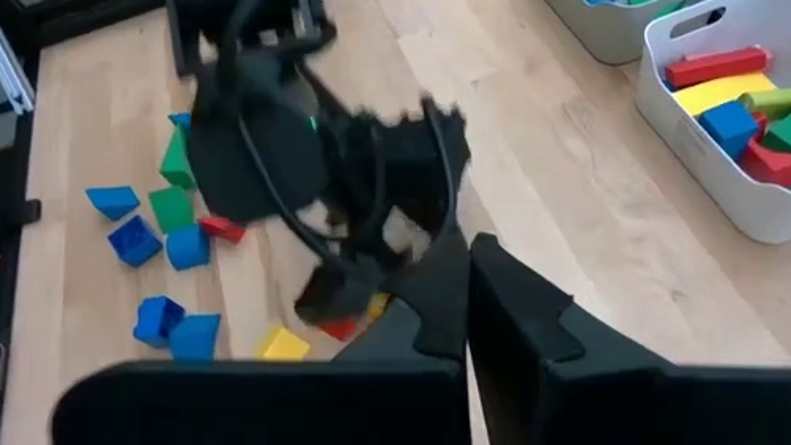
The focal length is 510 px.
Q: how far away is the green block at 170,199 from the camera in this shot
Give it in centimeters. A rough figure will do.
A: 47cm
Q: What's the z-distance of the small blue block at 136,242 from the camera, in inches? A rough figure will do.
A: 18in
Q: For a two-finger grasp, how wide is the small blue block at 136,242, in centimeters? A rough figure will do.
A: 4cm
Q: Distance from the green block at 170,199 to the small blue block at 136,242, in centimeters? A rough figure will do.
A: 5cm
